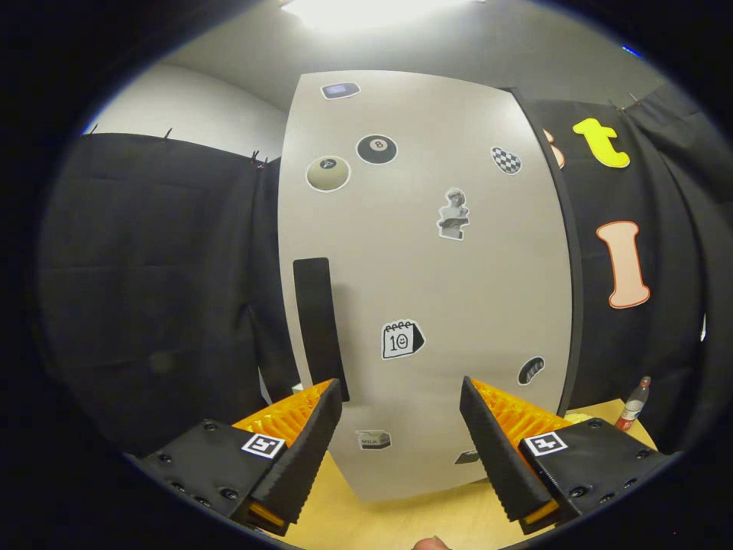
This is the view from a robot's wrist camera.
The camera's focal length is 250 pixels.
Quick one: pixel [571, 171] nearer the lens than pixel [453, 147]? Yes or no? no
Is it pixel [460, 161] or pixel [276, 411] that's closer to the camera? pixel [276, 411]
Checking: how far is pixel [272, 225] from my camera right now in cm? 110.4 cm
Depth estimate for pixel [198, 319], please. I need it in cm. 79.2 cm
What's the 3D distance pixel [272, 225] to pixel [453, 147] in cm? 100.9 cm
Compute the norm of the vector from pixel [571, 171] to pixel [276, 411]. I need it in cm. 97.4 cm
